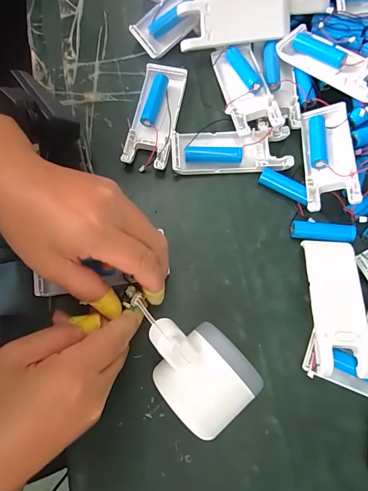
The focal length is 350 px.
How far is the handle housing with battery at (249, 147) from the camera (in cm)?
31.6
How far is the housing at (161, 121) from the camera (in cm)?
32.5
